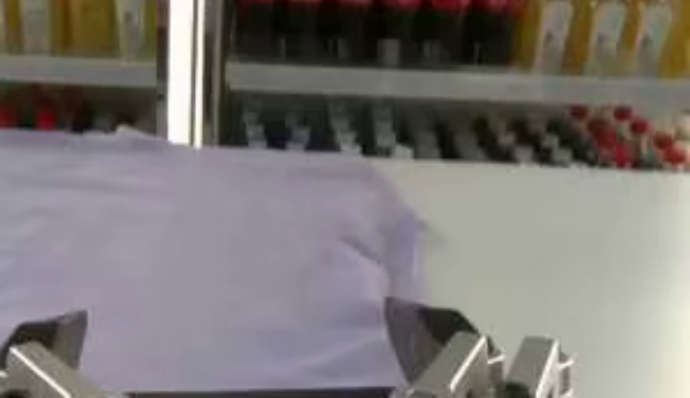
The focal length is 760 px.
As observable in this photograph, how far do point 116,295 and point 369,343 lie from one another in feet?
0.464

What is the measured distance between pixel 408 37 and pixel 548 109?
1.328ft

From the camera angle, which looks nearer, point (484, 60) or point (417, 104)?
point (484, 60)

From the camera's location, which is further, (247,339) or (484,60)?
(484,60)

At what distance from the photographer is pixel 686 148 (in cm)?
128.2

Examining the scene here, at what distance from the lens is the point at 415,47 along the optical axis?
3.826ft

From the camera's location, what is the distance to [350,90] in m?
1.149

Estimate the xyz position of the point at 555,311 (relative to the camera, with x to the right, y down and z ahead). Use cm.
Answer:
(11.6, 6.3, 46.1)

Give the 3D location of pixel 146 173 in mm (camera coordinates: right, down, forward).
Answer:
(-153, -19, 570)

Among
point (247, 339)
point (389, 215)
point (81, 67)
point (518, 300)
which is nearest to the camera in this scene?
point (247, 339)

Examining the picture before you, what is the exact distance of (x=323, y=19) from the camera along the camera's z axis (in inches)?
45.11

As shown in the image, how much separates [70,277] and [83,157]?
0.180 m

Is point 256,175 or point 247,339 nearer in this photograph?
point 247,339

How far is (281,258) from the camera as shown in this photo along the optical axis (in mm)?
476

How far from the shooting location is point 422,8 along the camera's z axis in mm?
1147

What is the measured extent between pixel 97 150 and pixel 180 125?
0.456 m

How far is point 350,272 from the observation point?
1.543 feet

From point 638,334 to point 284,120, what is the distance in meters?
0.984

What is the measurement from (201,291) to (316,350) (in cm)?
8.1

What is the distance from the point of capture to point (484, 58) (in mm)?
1186

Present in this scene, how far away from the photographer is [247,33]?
44.42 inches

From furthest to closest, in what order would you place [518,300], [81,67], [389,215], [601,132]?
1. [601,132]
2. [81,67]
3. [389,215]
4. [518,300]

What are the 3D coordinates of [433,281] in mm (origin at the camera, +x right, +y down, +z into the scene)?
(50, 49, 475)
